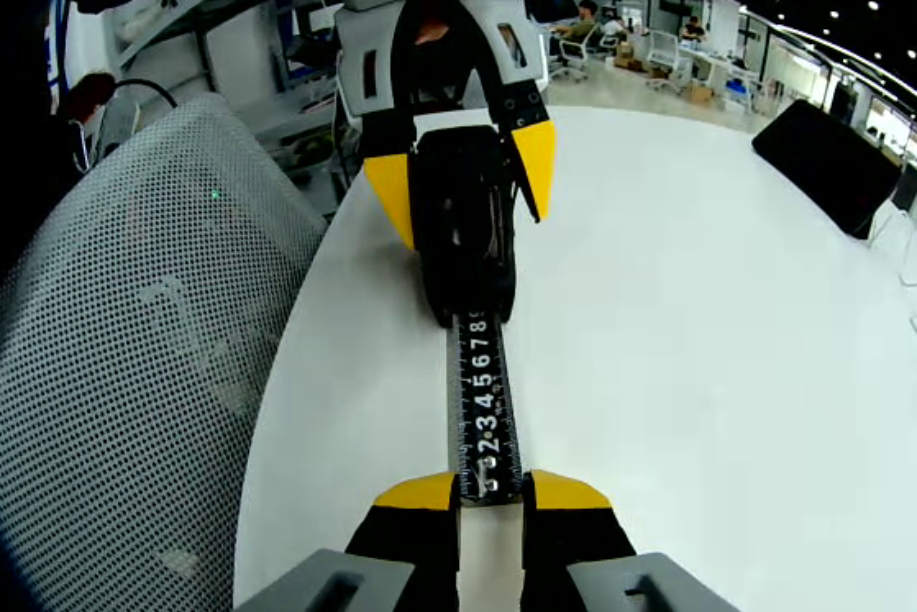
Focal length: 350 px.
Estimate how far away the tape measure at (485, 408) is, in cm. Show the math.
True span ≈ 2.4 cm
Edge pixels: (453, 411), (511, 406)
Span in the image = sqrt((511 - 453)^2 + (411 - 406)^2) = 58 px
Depth = focal length * true span / span in the image = 350 * 2.4 / 58 = 14.5 cm
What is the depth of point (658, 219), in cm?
24.7
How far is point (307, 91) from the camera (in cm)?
114.2
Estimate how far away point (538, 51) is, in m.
0.133
